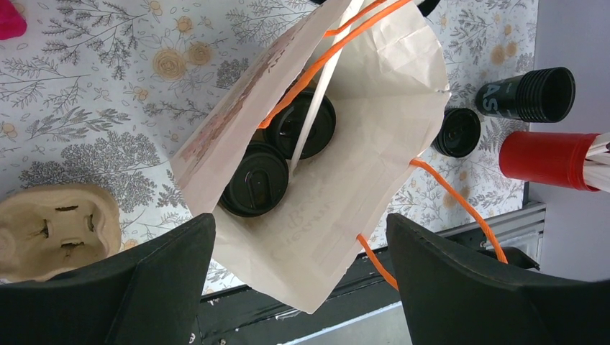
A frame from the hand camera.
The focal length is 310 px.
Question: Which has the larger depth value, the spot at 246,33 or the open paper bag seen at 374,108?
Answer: The spot at 246,33

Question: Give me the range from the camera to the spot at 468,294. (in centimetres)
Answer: 7.6 centimeters

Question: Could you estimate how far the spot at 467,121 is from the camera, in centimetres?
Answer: 56.7 centimeters

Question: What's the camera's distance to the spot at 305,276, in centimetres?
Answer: 25.7 centimeters

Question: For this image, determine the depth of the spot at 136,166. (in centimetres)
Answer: 40.6 centimeters

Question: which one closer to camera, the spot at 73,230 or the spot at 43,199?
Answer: The spot at 43,199

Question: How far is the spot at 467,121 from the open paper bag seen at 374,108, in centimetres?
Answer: 32.7 centimeters

